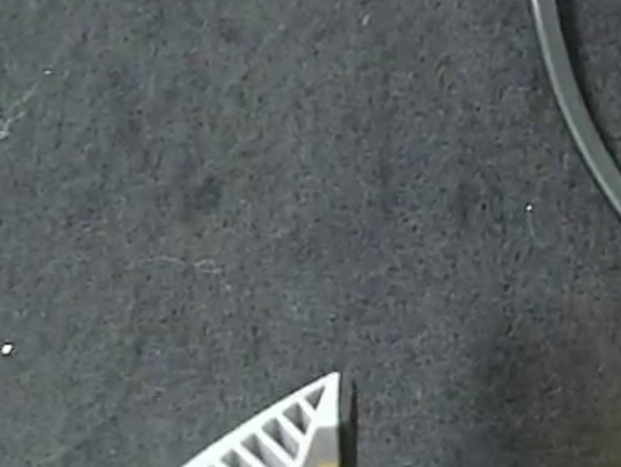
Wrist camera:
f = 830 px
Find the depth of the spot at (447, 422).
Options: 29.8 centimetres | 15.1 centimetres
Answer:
15.1 centimetres
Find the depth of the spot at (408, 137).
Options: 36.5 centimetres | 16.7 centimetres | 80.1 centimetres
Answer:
16.7 centimetres
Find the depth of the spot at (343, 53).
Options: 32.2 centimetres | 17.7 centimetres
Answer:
17.7 centimetres
